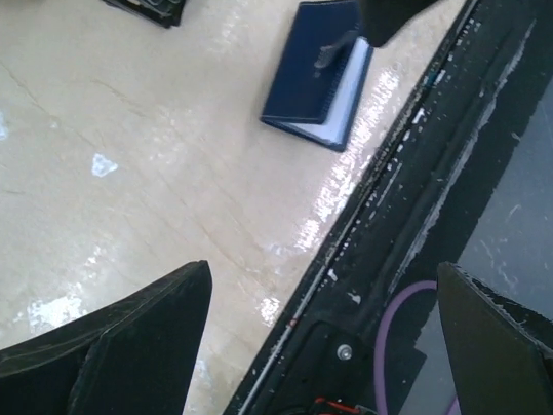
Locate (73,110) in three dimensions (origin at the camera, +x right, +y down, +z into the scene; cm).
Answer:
(-14.6, -7.1, 34.5)

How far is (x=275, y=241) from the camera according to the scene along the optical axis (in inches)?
14.89

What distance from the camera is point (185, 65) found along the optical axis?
360mm

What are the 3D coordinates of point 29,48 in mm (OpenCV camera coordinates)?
(-173, -112, 338)

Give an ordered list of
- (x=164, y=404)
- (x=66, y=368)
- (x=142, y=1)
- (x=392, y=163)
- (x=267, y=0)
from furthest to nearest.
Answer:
1. (x=392, y=163)
2. (x=267, y=0)
3. (x=142, y=1)
4. (x=164, y=404)
5. (x=66, y=368)

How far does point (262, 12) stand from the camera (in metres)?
0.371

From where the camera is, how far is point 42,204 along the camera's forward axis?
1.124 feet

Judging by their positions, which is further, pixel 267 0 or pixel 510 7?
pixel 510 7

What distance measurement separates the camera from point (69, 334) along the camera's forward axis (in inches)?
3.70

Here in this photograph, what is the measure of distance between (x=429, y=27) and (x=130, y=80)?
0.891 feet

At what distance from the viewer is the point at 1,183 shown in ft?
1.107

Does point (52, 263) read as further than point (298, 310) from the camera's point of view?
No

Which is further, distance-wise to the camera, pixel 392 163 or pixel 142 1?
pixel 392 163

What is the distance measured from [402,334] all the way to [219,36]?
0.996ft

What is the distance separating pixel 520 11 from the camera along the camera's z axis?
41.8 cm

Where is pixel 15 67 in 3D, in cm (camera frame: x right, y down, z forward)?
(-18.0, -9.8, 33.7)

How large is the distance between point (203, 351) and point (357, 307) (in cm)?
13.4

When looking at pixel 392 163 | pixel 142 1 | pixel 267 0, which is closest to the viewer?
pixel 142 1

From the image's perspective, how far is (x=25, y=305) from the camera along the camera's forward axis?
34.2 centimetres

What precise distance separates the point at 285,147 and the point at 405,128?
4.58 inches

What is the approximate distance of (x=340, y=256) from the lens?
0.387 m

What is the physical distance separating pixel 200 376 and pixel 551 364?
33.8 centimetres

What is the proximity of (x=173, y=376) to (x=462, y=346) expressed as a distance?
77 mm
